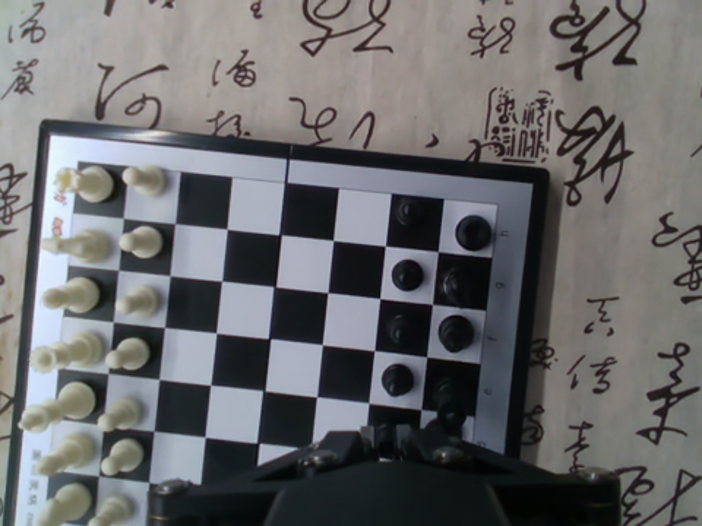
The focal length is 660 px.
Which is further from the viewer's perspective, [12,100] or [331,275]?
[12,100]

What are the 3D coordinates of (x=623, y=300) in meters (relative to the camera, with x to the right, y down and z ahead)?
(0.118, 0.016, 0.280)

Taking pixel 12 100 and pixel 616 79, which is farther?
pixel 12 100

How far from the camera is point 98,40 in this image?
0.31 m

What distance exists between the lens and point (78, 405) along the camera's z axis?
291 millimetres

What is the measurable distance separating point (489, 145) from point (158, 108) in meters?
0.15

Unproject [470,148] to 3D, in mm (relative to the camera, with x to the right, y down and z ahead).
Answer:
(52, -51, 288)

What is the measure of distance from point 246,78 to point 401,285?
117mm

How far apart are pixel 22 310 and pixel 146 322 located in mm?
58

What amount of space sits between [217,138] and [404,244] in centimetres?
9.3

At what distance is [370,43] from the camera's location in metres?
0.29

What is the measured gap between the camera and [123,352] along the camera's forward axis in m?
0.29

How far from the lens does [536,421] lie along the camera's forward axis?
28.6cm

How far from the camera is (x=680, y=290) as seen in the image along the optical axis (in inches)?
10.90

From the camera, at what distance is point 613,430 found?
282 millimetres

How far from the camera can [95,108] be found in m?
0.31

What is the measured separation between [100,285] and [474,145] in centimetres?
17.4

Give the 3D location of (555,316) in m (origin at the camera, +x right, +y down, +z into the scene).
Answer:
(0.089, 0.023, 0.284)

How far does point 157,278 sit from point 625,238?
0.667ft

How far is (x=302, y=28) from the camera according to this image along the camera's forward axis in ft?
0.97
